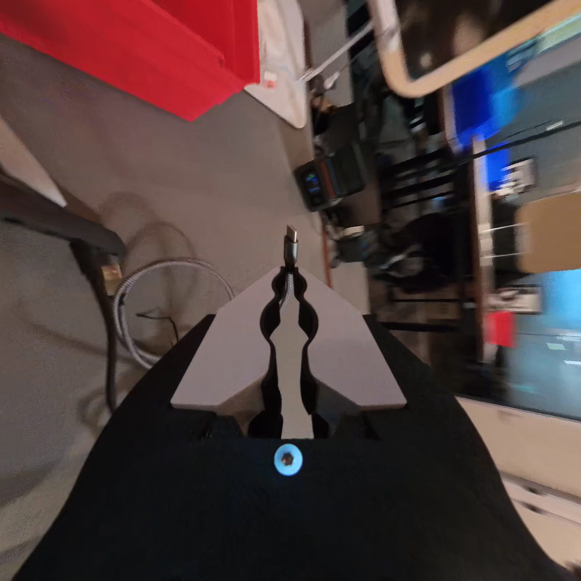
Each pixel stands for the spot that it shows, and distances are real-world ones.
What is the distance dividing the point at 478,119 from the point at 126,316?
1.83 meters

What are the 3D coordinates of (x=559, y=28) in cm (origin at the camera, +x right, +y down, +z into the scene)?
(271.2, -263.9, 245.3)

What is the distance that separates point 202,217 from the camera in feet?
0.91

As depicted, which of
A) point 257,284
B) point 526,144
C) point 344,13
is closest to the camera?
point 257,284

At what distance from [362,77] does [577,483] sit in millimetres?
4815

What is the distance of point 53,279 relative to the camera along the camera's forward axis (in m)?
0.18

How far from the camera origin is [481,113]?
1.29m

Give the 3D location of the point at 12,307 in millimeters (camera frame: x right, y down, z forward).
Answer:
(-192, 12, 168)

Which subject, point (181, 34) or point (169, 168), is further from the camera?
point (169, 168)

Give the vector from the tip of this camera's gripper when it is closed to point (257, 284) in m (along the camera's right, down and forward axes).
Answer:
(-0.016, 0.010, -0.038)

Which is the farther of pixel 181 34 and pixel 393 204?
pixel 393 204

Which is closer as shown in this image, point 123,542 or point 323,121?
point 123,542

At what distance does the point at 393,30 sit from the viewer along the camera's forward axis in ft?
0.91

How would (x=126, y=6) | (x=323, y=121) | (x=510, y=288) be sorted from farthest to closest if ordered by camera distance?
(x=510, y=288), (x=323, y=121), (x=126, y=6)

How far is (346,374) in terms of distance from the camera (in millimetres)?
73

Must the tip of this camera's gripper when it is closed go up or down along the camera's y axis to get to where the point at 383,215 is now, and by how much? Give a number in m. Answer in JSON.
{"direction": "up", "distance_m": 0.712}

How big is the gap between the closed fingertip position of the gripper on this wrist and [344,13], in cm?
74.3

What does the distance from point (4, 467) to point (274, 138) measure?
1.439 feet

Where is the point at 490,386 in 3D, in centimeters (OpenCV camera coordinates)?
(262.8, 126.2, 320.1)

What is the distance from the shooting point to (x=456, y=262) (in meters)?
1.40

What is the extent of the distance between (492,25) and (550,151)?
364.9 cm

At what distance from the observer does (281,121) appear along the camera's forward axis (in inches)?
15.10

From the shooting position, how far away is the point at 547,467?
9.530 feet

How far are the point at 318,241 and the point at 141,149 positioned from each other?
292mm

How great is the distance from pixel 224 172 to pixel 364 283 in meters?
0.41

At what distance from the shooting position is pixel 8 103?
0.17 meters

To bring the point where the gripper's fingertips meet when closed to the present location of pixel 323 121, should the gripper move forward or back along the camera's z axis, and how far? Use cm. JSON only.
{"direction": "forward", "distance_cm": 35.9}
